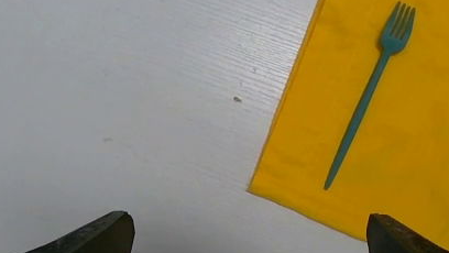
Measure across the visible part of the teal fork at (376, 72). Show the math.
True span ≈ 14.8 cm
Opposite edges: (333, 159), (409, 7)
Apparent span = sqrt((409 - 333)^2 + (159 - 7)^2) = 170 px
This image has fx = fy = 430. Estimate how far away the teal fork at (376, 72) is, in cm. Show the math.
Distance from the camera = focal length * true span / apparent span = 430 * 14.8 / 170 = 37.4 cm
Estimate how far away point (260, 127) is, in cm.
38.3
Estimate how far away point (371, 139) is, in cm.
38.7
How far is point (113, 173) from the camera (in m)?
0.38
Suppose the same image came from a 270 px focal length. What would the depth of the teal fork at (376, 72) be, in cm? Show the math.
Distance from the camera = focal length * true span / apparent span = 270 * 14.8 / 170 = 23.5 cm
